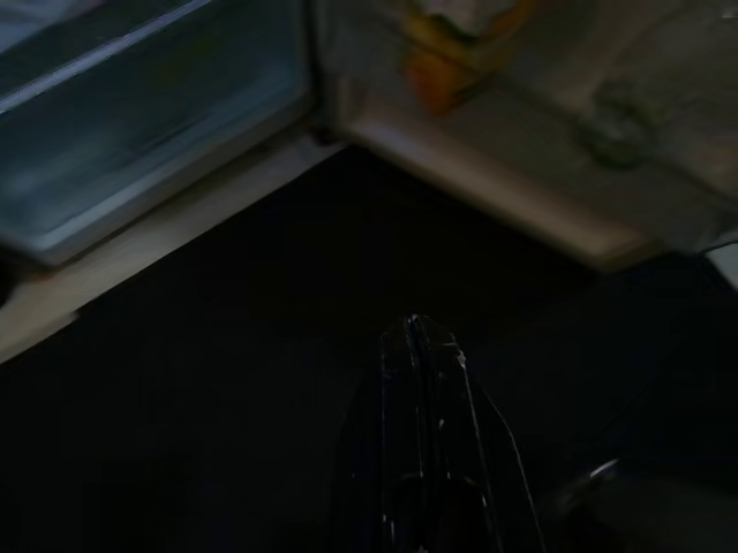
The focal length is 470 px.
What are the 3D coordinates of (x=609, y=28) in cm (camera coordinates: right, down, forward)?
(16.7, -17.1, 33.1)

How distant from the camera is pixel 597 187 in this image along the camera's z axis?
0.41 metres

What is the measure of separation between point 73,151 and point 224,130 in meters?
0.19

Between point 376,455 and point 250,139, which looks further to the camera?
point 250,139

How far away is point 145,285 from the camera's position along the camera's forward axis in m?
0.68

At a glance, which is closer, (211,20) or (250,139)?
(211,20)

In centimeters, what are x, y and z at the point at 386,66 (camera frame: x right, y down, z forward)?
(1.3, -18.5, 42.4)

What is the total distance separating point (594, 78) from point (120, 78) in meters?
0.47

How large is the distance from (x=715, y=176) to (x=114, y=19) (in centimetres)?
56.5

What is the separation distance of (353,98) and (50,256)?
0.46 m

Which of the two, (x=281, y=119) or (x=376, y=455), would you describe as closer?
(x=376, y=455)

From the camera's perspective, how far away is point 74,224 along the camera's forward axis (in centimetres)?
63.6

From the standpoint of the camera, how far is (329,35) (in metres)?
0.43

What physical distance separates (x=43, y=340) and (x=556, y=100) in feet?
2.29

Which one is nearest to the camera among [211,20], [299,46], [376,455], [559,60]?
[376,455]

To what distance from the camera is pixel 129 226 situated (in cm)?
69.5

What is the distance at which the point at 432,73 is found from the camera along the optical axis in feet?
1.29

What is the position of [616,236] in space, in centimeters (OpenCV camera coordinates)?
(31.7, -4.5, 61.1)

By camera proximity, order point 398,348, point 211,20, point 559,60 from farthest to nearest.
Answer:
point 211,20
point 559,60
point 398,348

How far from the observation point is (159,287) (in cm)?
68.0

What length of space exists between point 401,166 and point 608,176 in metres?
0.34

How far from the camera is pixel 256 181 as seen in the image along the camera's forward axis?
2.394ft

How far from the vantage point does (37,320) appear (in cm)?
65.4
